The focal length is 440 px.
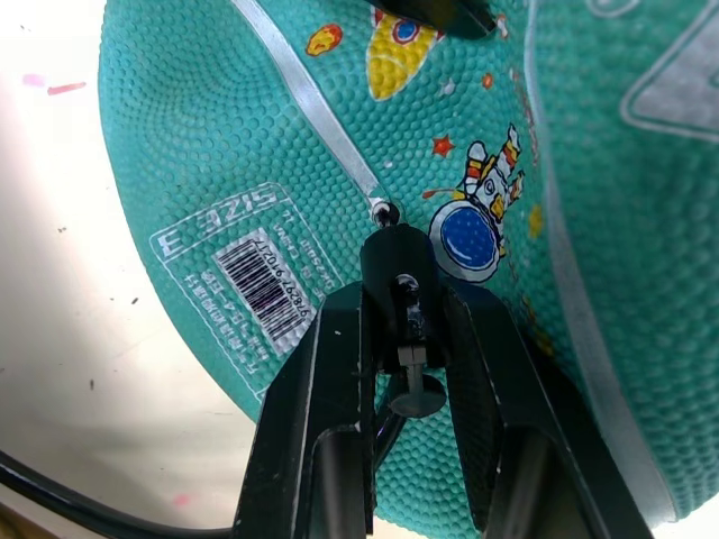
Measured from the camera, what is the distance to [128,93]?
0.101 metres

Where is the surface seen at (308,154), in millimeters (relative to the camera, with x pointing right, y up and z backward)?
(-12, 26, -103)

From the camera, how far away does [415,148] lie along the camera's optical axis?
0.342ft

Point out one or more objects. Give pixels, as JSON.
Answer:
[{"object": "needle", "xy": [387, 210]}]

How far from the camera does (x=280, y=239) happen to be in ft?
0.342

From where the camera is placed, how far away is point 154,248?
0.326 feet

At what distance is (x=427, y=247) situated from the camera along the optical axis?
0.096m

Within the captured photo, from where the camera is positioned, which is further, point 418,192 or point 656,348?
point 418,192

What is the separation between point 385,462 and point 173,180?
81 mm

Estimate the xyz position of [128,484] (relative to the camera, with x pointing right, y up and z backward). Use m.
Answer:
(-0.088, -0.082, -0.166)

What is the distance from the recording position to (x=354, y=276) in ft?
0.348

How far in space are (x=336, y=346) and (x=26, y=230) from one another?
158 mm

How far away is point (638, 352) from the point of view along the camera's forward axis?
0.207ft

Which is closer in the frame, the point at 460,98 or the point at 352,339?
the point at 352,339

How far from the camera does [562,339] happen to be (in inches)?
2.79

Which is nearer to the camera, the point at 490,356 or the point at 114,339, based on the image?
the point at 490,356

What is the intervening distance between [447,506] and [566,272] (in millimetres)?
62

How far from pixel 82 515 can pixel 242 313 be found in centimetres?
11.7
